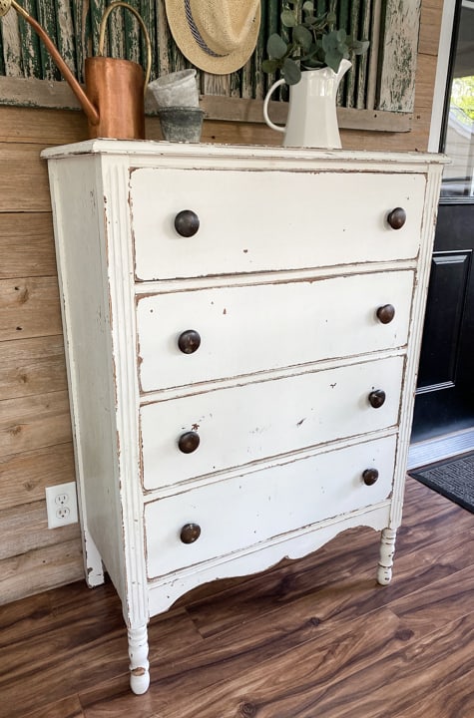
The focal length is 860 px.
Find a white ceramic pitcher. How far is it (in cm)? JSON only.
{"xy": [311, 109], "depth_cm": 205.1}
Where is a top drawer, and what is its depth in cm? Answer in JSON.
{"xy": [269, 219], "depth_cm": 186.0}
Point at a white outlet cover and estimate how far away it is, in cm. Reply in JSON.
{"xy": [63, 507], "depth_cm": 229.8}
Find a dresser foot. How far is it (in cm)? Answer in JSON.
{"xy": [139, 660], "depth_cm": 199.1}
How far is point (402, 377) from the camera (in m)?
2.188
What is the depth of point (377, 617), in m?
2.260
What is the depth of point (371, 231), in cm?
200.4
